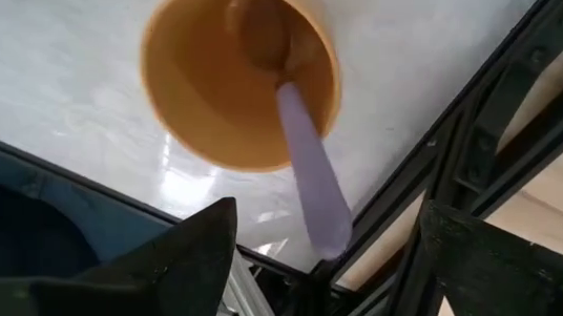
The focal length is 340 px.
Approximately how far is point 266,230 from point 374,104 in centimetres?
16.3

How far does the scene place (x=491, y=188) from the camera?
0.754ft

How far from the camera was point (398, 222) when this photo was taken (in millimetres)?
273

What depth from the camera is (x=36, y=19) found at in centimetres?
25.5

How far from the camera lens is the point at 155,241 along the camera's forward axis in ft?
0.25

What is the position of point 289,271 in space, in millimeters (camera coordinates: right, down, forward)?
(8, 112, 339)

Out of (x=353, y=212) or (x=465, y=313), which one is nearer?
(x=465, y=313)

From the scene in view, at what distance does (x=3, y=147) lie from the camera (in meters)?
0.34

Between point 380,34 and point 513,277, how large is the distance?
17.6 centimetres

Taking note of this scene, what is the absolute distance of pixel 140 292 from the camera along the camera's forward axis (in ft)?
0.19

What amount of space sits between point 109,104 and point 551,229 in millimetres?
369

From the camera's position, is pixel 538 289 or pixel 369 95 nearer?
pixel 538 289

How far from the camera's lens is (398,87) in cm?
22.5

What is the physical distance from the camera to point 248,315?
26.0cm

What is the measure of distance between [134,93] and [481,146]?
0.25 meters

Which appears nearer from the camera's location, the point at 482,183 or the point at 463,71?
the point at 482,183

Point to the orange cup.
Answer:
(238, 69)

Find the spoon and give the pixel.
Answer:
(306, 164)

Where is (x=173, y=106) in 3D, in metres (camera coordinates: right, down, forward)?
(-0.047, -0.022, 0.151)
